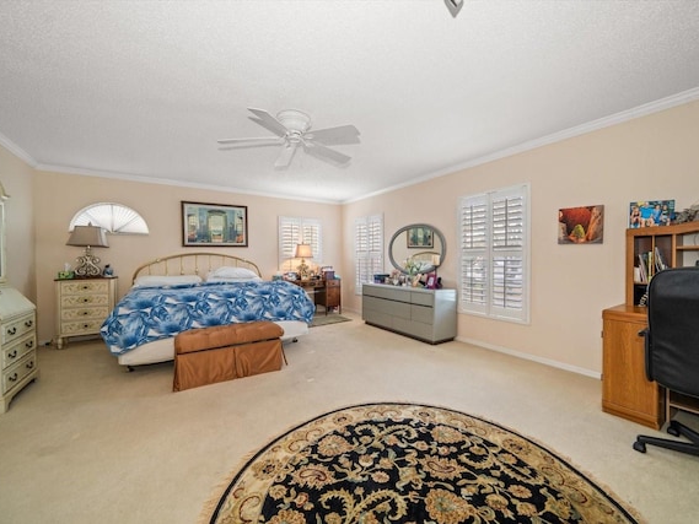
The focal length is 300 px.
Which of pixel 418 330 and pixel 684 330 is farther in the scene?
pixel 418 330

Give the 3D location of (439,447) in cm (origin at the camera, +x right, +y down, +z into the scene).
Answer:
(62, 127, 202)

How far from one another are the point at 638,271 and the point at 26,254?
729 cm

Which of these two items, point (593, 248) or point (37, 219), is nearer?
point (593, 248)

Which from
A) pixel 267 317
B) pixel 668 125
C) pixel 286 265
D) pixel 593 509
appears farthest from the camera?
pixel 286 265

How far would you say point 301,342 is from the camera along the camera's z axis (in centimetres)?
452

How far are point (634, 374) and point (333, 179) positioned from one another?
181 inches

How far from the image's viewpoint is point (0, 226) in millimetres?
3045

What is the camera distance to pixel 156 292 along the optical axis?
378 centimetres

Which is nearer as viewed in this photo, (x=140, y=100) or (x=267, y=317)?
(x=140, y=100)

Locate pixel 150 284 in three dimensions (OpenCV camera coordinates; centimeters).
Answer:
(-305, 34, 463)

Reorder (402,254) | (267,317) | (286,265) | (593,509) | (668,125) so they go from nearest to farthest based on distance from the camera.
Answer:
1. (593,509)
2. (668,125)
3. (267,317)
4. (402,254)
5. (286,265)

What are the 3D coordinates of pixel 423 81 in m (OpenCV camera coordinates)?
(0.59, -1.44, 2.35)

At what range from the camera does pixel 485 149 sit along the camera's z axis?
3821 mm

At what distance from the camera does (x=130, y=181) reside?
5.12m

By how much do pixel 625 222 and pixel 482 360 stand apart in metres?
2.10

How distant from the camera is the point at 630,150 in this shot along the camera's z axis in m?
2.84

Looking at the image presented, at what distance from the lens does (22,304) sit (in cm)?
303

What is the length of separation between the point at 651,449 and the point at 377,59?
327 cm

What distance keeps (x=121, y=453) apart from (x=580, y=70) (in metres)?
4.26

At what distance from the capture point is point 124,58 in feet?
6.97

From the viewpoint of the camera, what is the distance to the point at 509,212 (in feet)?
12.6

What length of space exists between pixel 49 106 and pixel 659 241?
5.71 metres
